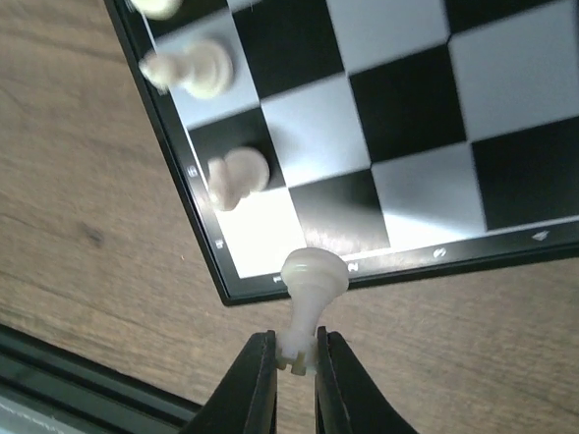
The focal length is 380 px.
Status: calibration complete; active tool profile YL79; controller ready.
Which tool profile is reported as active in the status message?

YL79.

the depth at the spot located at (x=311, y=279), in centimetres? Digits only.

10.2

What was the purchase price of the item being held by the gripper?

The purchase price of the held item cannot be determined from the photo.

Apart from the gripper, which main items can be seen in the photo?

A chessboard, pale chess pieces and a wooden surface.

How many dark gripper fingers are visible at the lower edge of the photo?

Two gripper fingers.

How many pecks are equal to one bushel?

Four pecks.

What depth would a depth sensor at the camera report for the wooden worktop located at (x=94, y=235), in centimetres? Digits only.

19.9

